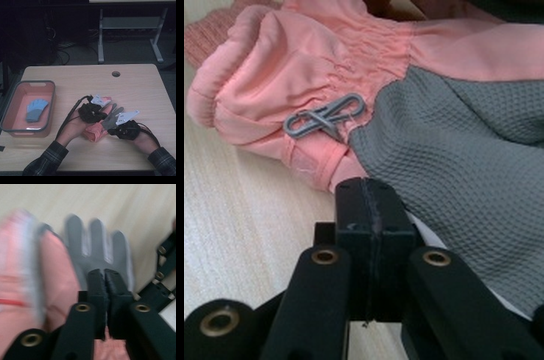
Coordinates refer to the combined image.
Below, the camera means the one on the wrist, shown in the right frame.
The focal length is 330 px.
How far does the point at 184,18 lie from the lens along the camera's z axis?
192 millimetres

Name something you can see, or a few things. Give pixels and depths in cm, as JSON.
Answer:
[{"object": "glove", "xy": [490, 150], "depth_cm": 9.5}]

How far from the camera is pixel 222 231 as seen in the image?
0.127 meters

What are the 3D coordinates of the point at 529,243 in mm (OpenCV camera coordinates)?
(42, 16, 87)

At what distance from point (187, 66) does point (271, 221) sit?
10.9 centimetres

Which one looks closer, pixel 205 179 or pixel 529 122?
pixel 529 122

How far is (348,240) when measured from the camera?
2.77 inches

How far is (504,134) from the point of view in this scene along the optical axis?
0.101m

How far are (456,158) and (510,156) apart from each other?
0.015 meters

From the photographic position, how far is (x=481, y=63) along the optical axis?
0.343ft

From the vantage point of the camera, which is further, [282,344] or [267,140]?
[267,140]

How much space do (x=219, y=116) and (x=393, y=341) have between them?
0.310 feet

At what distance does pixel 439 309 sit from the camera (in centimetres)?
5.3

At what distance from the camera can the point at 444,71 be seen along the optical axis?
108 millimetres

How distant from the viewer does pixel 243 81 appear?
104 mm

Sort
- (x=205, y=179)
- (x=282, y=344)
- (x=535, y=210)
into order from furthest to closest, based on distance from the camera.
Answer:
(x=205, y=179), (x=535, y=210), (x=282, y=344)

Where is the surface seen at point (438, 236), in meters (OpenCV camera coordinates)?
(0.020, 0.015, 0.091)
